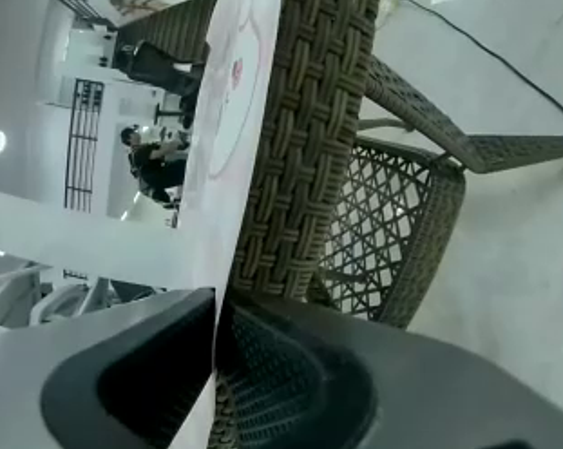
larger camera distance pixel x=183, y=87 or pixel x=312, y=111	pixel x=183, y=87
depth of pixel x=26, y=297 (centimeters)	111
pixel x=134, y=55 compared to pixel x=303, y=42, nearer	pixel x=303, y=42
